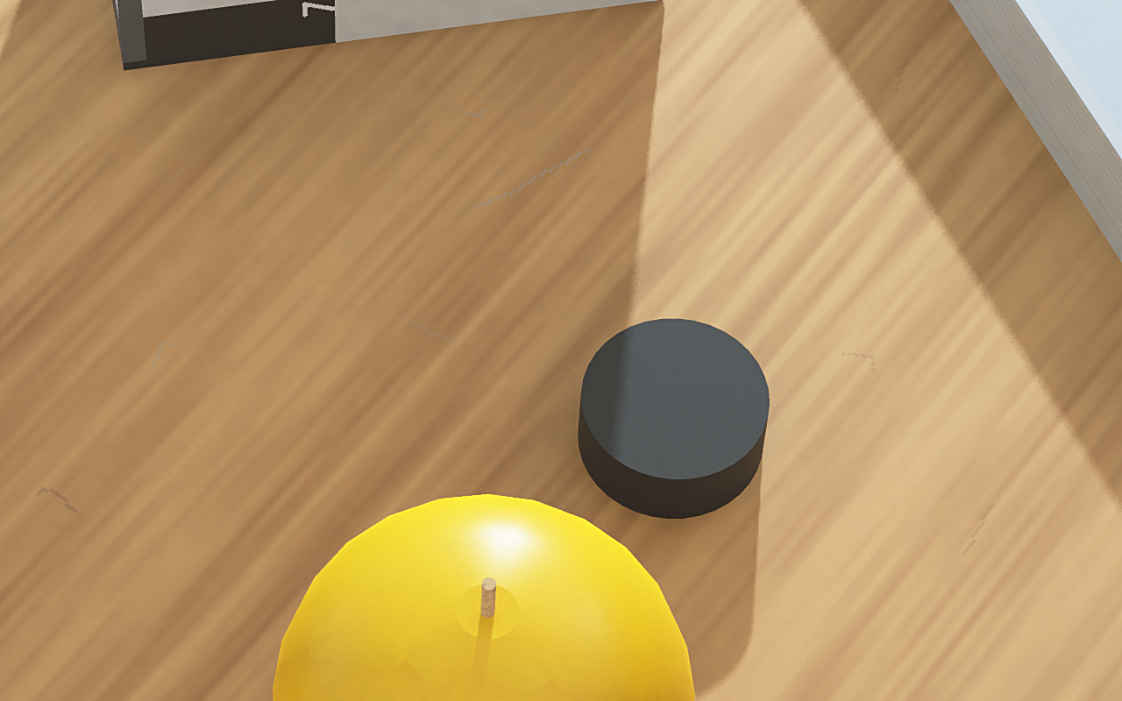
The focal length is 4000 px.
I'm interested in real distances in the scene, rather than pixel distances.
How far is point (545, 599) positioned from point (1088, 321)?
0.17 metres

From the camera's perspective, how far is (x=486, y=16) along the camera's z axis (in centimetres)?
85.8

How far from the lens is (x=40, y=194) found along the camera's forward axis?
0.83 meters

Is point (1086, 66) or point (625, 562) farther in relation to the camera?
point (1086, 66)

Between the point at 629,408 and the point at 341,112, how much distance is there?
0.10 m

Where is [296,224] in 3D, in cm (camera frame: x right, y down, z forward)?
(-5.5, -2.6, 83.2)

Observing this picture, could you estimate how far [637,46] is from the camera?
0.86m

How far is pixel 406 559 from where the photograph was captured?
0.71 meters

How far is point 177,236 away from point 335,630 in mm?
145

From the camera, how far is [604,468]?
0.79 meters

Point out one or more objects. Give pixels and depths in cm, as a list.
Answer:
- cap [672,418]: 79.1 cm

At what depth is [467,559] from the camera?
2.333 feet

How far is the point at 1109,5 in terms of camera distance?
0.87m

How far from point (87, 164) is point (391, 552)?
159 mm

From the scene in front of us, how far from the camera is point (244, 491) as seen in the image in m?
0.80

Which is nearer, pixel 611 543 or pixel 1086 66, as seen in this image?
pixel 611 543

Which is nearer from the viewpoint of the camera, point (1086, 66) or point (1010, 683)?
point (1010, 683)

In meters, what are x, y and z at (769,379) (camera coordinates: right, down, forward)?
(0.042, 0.006, 0.816)
